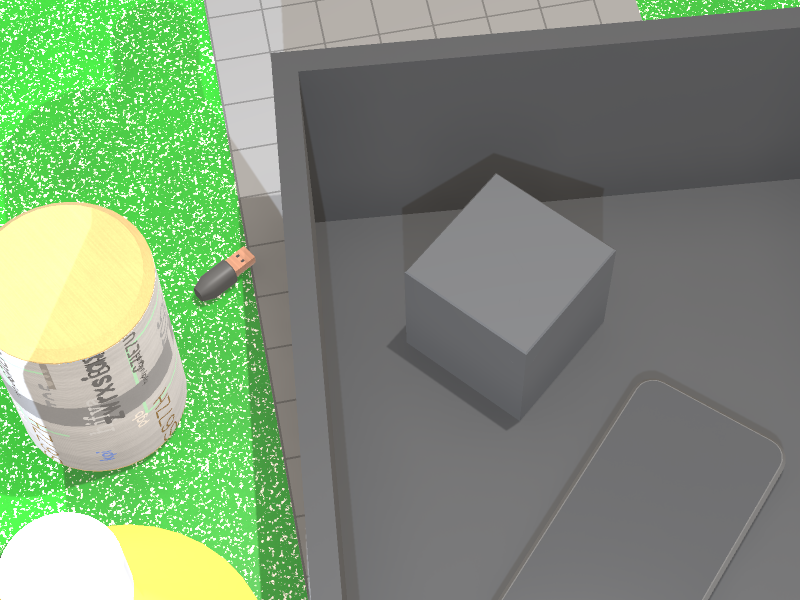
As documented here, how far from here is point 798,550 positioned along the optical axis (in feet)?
2.407

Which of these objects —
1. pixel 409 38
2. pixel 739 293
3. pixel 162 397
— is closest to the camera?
pixel 162 397

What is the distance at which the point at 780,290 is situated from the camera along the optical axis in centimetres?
79.6

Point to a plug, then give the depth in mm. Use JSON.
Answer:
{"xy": [223, 275], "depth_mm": 794}

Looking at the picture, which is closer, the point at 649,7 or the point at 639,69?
the point at 639,69

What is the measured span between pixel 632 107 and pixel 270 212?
0.592 feet

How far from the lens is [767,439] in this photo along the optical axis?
0.750 meters

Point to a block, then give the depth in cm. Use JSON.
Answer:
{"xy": [507, 295], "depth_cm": 72.4}

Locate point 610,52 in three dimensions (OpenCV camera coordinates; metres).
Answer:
(0.088, -0.103, 0.726)

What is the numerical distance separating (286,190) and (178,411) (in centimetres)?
13.0

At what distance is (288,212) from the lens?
2.241ft

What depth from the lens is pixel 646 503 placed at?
737 mm

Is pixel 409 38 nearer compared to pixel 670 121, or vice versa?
pixel 670 121

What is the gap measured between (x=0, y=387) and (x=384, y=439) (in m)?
0.176

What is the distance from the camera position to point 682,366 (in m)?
0.778

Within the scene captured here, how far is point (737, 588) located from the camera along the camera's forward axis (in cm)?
72.6

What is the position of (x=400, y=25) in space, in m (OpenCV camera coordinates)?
(0.000, -0.139, 0.880)

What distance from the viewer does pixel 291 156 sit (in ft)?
2.284

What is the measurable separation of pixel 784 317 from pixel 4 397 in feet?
1.162
